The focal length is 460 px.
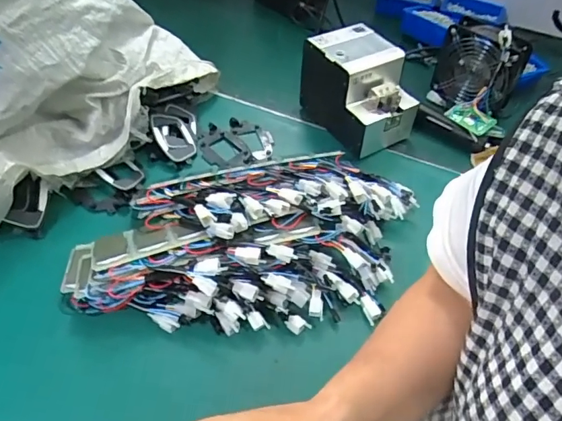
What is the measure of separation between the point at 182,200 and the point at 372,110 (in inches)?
13.63

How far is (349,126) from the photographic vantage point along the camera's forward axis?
0.796 m

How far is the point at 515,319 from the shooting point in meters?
0.254

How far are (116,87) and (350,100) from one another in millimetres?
370

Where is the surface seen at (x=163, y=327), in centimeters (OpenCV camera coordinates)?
(-14.4, 14.4, 58.5)

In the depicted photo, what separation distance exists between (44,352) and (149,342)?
12.1 centimetres

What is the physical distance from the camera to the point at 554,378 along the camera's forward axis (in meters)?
0.220

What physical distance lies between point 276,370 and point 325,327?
80 mm

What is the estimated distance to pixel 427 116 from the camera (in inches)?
33.22

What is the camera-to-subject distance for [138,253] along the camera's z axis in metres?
0.593

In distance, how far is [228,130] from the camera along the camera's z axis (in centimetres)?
83.6

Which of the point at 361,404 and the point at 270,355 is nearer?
the point at 361,404

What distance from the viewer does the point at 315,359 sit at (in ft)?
1.895

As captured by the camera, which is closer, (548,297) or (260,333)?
(548,297)

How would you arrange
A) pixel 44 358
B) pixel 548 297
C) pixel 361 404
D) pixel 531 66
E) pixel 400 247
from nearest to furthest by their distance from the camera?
pixel 548 297 < pixel 361 404 < pixel 44 358 < pixel 400 247 < pixel 531 66

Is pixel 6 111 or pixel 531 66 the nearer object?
pixel 6 111

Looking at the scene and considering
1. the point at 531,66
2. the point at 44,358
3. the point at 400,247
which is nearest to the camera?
the point at 44,358

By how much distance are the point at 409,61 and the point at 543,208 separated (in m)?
0.834

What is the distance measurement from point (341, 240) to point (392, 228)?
0.107 meters

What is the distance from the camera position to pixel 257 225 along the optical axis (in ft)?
2.040

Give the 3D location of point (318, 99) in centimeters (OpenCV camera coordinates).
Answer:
(6.9, -20.2, 83.6)

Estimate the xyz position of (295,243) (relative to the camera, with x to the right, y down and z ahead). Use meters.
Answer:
(0.020, 0.044, 0.613)

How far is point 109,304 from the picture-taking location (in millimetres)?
593
